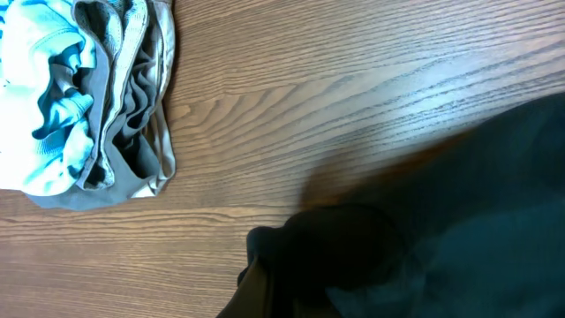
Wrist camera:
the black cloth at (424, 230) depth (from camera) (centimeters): 25
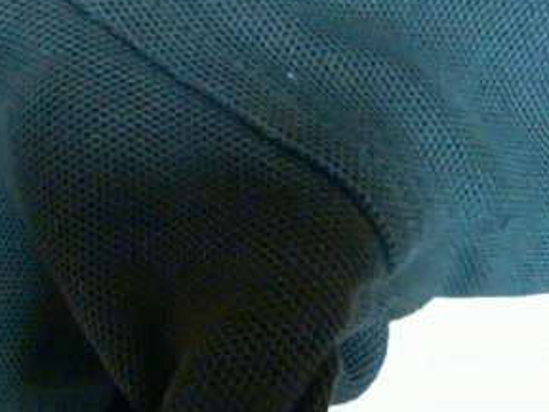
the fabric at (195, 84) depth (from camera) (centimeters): 8
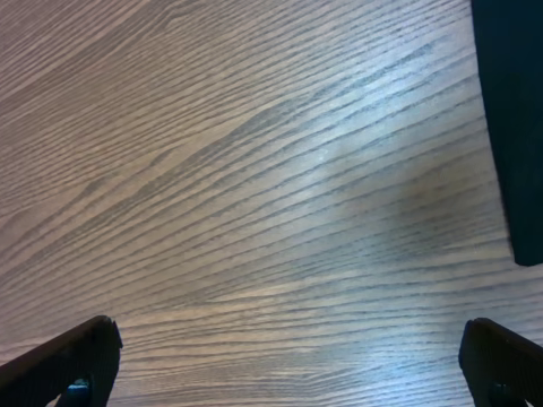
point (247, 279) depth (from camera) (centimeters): 28
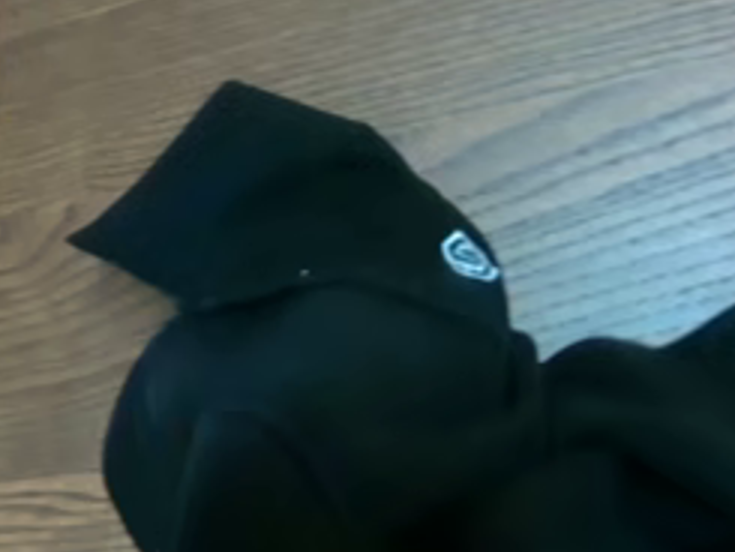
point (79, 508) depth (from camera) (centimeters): 40
